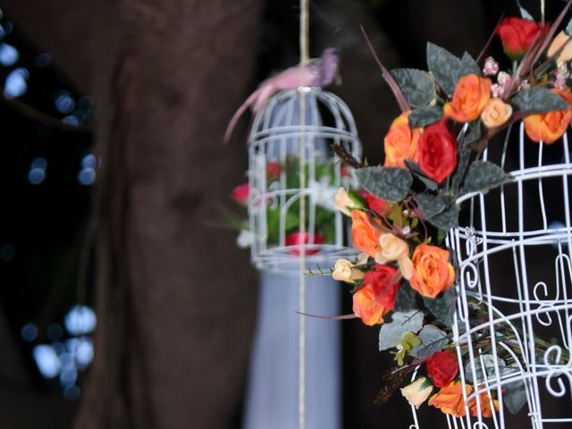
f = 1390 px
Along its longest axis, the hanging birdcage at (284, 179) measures 0.2 m.
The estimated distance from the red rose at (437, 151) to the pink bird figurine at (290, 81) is 0.6 m.
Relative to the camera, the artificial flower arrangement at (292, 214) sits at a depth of 1.7 m.
